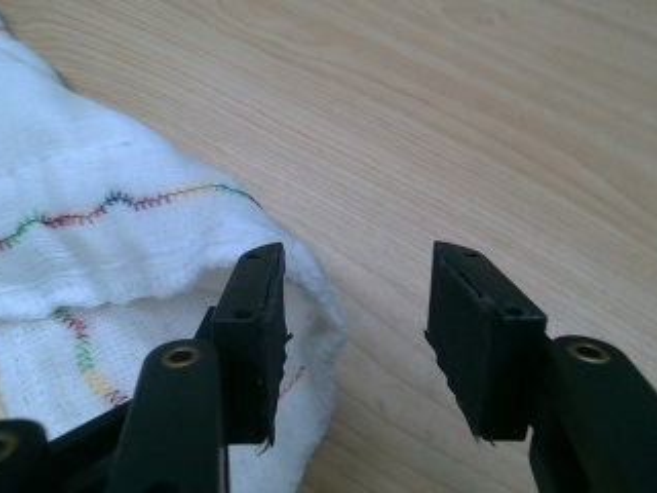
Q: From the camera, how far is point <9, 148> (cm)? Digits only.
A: 14.3
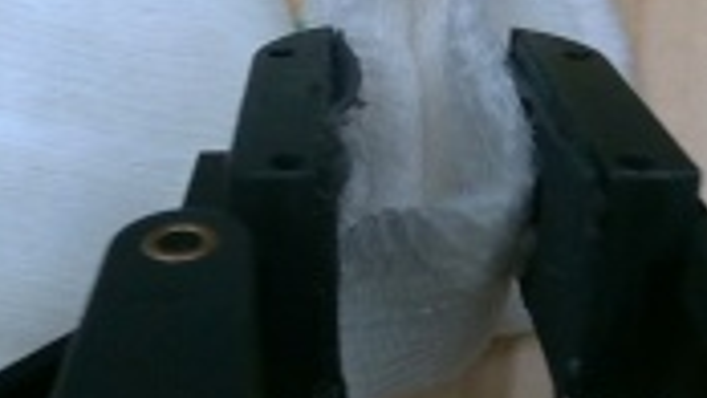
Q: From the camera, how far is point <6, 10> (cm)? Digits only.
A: 11.3
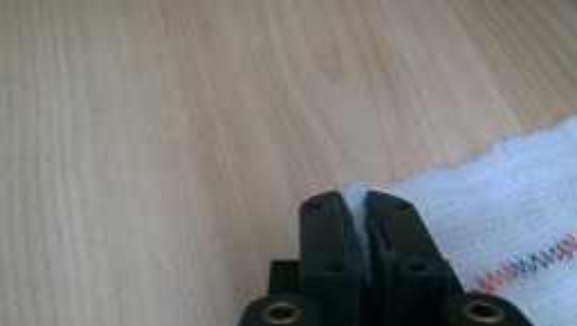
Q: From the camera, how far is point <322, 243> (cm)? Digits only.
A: 8.0
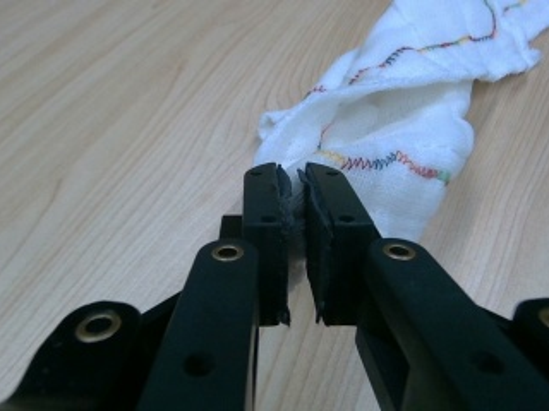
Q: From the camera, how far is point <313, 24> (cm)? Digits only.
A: 26.7
